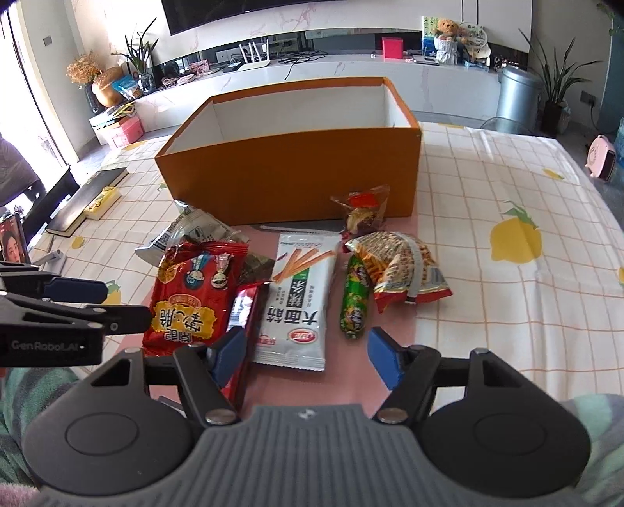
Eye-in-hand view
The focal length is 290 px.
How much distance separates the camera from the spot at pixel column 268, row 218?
13.9 in
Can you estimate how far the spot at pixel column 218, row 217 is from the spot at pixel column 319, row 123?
9.6 in
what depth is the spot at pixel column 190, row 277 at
9.8 in
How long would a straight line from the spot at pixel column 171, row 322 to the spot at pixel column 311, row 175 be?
7.9 in
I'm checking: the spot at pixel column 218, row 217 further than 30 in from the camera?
No
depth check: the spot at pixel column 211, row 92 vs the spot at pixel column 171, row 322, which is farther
The spot at pixel column 211, row 92
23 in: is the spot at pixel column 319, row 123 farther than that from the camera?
No
